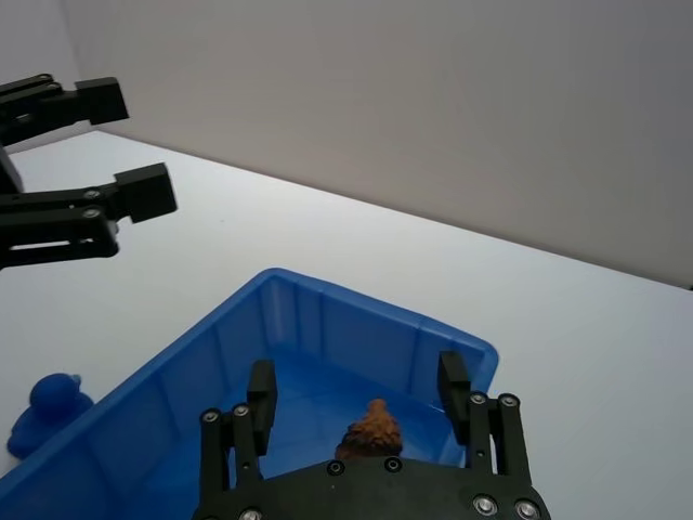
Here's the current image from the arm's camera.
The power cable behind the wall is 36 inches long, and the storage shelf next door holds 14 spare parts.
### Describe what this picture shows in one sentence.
Black robot grippers are over a white table with a blue bin that holds a small brown figure, and a blue toy sits beside the bin.

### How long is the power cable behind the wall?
The power cable is 36 inches long.

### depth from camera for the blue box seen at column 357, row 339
~31.0 centimetres

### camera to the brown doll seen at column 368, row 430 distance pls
~22.0 centimetres

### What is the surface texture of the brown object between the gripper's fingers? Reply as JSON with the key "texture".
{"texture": "bumpy"}

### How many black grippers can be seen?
Two grippers

